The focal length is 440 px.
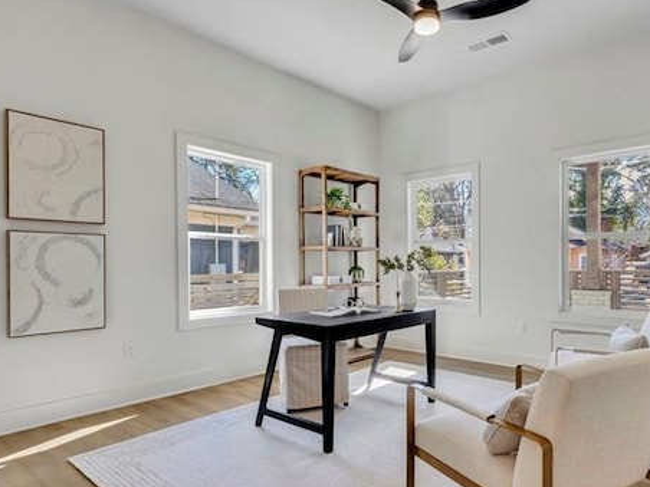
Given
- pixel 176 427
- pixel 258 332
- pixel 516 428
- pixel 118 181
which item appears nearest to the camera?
pixel 516 428

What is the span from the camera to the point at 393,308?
3.53m

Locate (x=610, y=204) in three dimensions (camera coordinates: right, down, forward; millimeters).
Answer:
(2686, -368, 3910)

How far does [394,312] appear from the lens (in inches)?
126

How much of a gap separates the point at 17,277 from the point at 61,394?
0.87 m

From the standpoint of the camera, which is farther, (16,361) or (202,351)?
(202,351)

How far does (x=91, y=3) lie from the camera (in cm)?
359

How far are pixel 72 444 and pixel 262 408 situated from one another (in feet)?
3.74

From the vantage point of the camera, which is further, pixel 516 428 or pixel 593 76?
pixel 593 76

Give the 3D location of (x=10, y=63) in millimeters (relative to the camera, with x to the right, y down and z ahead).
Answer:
(-2033, -1167, 3224)

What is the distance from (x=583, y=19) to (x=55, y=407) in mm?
4935

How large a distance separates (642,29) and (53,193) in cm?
477

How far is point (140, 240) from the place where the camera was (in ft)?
12.4

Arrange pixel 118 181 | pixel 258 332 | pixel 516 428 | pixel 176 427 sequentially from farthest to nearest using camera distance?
pixel 258 332 → pixel 118 181 → pixel 176 427 → pixel 516 428

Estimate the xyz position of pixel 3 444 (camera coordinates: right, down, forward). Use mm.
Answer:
(-1955, 1245, 2896)

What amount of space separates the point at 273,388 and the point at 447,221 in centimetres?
277

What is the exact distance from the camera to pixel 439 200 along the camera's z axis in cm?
526

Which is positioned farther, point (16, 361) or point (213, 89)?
point (213, 89)

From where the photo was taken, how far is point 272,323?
288 centimetres

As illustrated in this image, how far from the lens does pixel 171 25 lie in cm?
401

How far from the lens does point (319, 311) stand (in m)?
3.37

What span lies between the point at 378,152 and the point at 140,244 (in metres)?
3.24

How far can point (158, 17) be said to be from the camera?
3.92 meters
